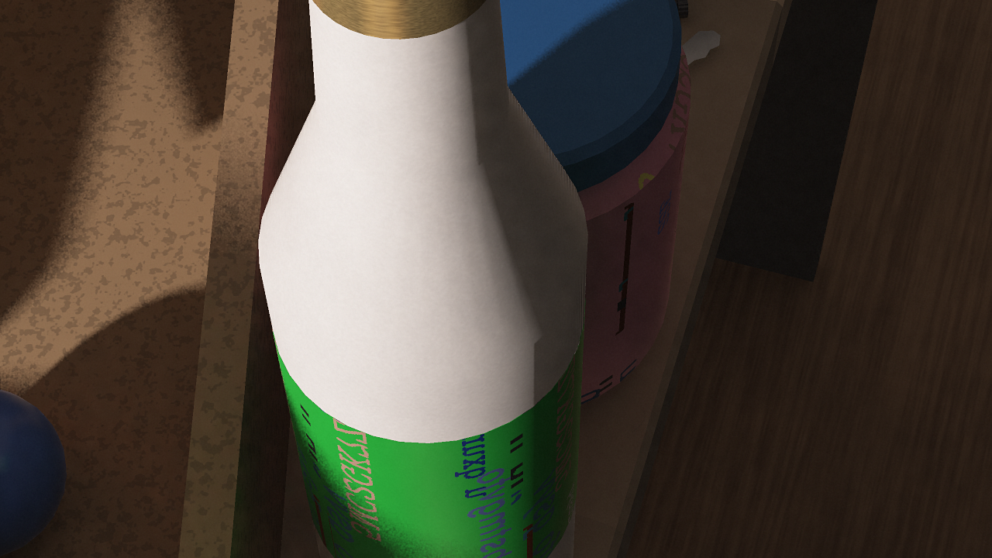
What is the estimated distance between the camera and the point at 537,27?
1.425 feet

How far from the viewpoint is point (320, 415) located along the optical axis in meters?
0.381

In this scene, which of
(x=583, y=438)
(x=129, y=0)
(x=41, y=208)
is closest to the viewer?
(x=583, y=438)

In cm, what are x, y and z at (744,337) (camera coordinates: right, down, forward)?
(18.2, 4.3, 149.6)

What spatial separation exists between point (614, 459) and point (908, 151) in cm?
113.0

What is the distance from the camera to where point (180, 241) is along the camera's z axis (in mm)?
532

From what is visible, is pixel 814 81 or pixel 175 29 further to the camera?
pixel 814 81

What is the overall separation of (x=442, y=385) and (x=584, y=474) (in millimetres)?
148

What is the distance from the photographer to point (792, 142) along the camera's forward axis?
1387 mm

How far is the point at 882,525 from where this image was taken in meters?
1.414

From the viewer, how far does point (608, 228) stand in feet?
1.440

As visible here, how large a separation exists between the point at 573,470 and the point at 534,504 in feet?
0.060

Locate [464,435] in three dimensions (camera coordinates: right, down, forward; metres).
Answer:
(-0.006, 0.029, 0.373)

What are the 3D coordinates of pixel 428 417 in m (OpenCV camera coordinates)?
(-0.012, 0.025, 0.366)

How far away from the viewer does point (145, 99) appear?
55.7cm

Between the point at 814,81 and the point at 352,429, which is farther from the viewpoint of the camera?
the point at 814,81

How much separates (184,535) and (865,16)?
3.033 feet

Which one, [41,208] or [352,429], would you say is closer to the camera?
[352,429]

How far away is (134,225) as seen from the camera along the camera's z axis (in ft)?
1.756

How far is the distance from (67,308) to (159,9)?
9.9 cm

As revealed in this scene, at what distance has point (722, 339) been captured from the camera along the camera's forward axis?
4.906ft

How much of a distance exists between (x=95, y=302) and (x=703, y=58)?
0.585ft

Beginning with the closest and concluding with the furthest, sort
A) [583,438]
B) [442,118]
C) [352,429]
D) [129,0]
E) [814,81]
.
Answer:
1. [442,118]
2. [352,429]
3. [583,438]
4. [129,0]
5. [814,81]
